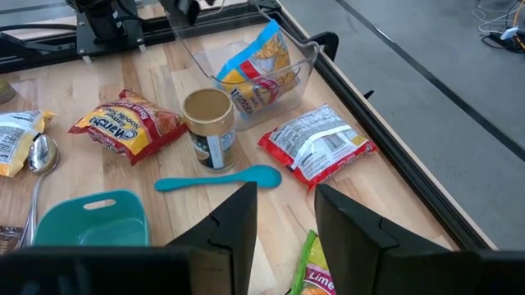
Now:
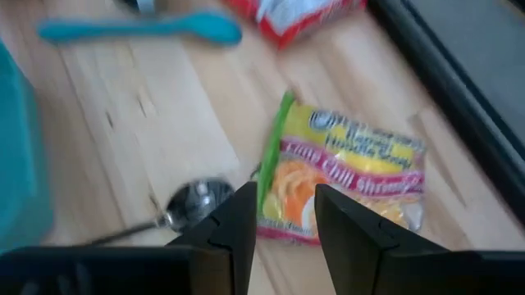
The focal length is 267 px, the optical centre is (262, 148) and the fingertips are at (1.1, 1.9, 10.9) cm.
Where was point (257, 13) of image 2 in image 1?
[292, 165]
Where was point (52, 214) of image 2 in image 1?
out of view
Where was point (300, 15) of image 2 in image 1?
[323, 167]
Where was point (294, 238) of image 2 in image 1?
out of view
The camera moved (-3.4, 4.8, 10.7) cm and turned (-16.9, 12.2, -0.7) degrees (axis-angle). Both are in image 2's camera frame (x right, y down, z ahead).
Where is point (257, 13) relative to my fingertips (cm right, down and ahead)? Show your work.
Match in image 1: (292, 165)
Lens distortion: small
Corrected for the turn = (292, 165) rotated by (16.9, -12.2, 0.7) degrees = (235, 85)
Disparity in y = 85 - 13 = 72 px
Pixels from centre = 85 - 148 = -63 px
Depth = (focal length * move down - pixels from centre * move ahead) / disparity = (267 * 4.8 - (-63) * 10.7) / 72 = (1281.6 - (-674.1)) / 72 = 1955.7 / 72 = 27.2 cm
Right of the camera = (x - centre x) * depth / focal length = (257 - 262) * 27.2 / 267 = -0.5 cm
Down from the camera = (y - centre y) * depth / focal length = (13 - 148) * 27.2 / 267 = -13.8 cm
Offset = (right, down, depth) - fingertips = (-0.5, -13.8, 27.2) - (1.1, 1.9, 10.9) = (-1.6, -15.7, 16.3) cm
Would closing now pinch that exact spot? no
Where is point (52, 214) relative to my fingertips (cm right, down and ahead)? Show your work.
Match in image 1: out of view, so can't triangulate
Depth by eye ~ 18.0 cm
Right of the camera ~ -14.3 cm
Down from the camera ~ 4.5 cm
Offset = (right, down, depth) - fingertips = (-14.3, 4.5, 18.0) - (1.1, 1.9, 10.9) = (-15.4, 2.6, 7.1) cm
Would closing now pinch that exact spot? no
